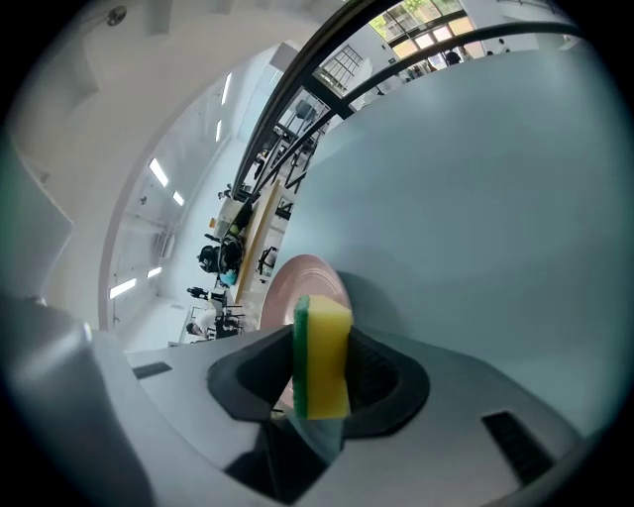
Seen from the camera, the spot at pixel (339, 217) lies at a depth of 10.6 inches.
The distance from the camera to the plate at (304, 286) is 11.0 inches.
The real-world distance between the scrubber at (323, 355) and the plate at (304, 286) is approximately 7.8 inches.
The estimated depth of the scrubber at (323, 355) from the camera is 3.2 inches.
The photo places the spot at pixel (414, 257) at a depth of 5.7 inches.
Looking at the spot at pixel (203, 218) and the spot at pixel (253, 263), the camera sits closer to the spot at pixel (253, 263).
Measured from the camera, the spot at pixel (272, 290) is 12.5 inches away.
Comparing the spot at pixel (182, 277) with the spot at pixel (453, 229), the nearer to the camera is the spot at pixel (453, 229).
